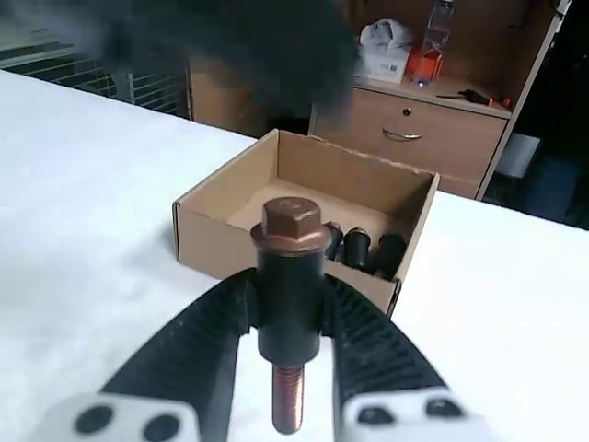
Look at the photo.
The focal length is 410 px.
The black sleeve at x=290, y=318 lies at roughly 123 mm from the camera.
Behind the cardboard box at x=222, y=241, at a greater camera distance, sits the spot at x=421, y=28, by 957 mm.
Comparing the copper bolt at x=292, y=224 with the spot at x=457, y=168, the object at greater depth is the spot at x=457, y=168.
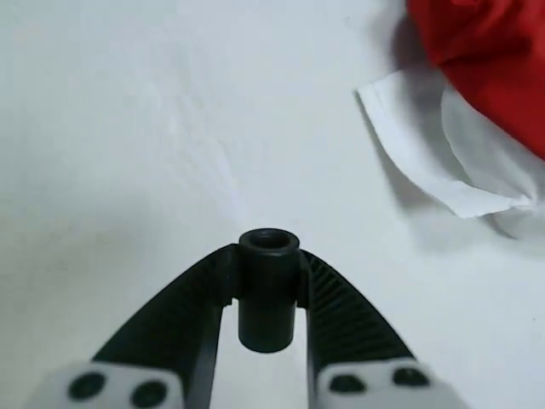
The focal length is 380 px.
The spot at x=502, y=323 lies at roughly 260 mm from the camera.
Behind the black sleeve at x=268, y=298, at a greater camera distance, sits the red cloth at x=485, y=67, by 91 mm.
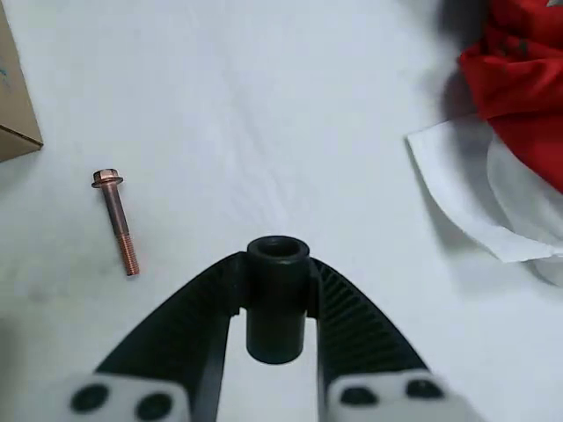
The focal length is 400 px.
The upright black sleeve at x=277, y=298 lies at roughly 125 mm from the camera.
